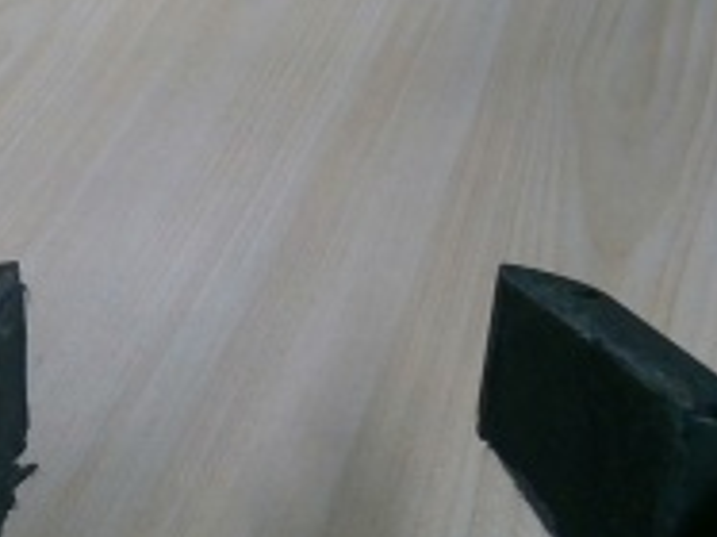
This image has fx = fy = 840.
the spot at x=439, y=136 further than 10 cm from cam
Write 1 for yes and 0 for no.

1

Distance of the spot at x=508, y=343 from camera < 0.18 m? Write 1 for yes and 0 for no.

1

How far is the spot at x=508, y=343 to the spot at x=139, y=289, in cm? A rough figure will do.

Between the spot at x=508, y=343 and the spot at x=139, y=289, the distance is 10 cm.

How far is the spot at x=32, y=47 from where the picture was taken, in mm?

The spot at x=32, y=47 has a depth from the camera of 220 mm.

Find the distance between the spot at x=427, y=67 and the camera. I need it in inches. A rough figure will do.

Measured from the camera, the spot at x=427, y=67 is 9 in away.

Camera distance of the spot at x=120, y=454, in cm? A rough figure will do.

The camera is separated from the spot at x=120, y=454 by 15 cm.

